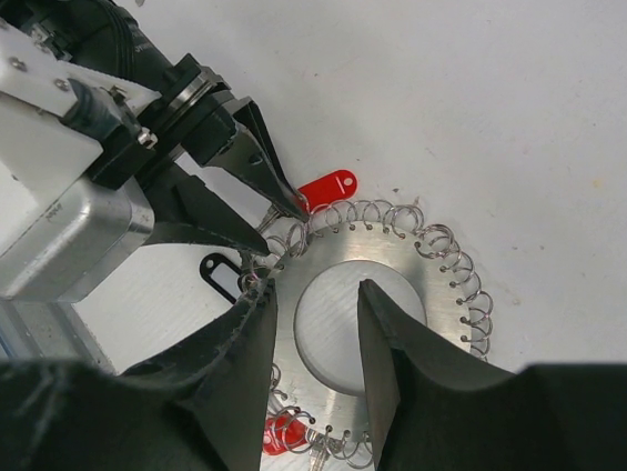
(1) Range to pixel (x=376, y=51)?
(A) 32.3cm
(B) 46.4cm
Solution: A
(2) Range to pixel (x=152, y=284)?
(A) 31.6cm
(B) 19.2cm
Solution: A
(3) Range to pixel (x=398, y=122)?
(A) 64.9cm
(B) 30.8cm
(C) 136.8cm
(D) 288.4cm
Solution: B
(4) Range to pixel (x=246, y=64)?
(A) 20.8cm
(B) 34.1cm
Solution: B
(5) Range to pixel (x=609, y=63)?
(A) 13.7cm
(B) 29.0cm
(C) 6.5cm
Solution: B
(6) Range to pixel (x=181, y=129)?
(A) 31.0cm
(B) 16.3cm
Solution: B
